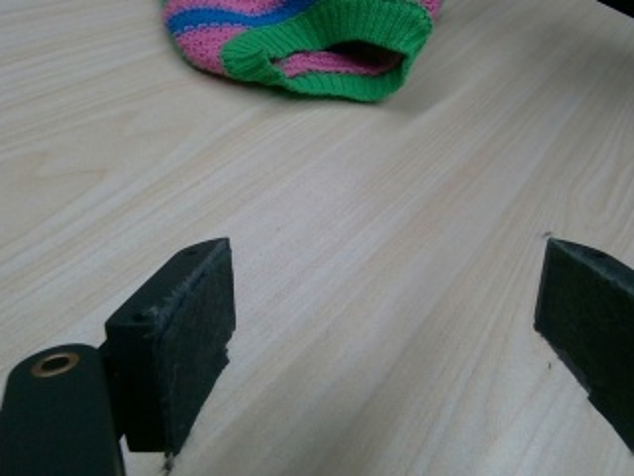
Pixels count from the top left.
What's the camera's distance to the green ribbed cuff seen at (345, 52)?
Roughly 240 millimeters
What's nearer the camera in this picture, pixel (581, 119) or pixel (379, 356)?
Pixel (379, 356)
Work out how far the green ribbed cuff seen at (345, 52) is from pixel (254, 50).
Roughly 55 millimeters
Depth reading at pixel (254, 50)?
Roughly 213 millimeters
Compute the depth of pixel (20, 30) in camera coordinates.
Roughly 218 millimeters
Estimate, in the real 3D scene, the distance from pixel (581, 119) to pixel (135, 342).
Roughly 285 millimeters
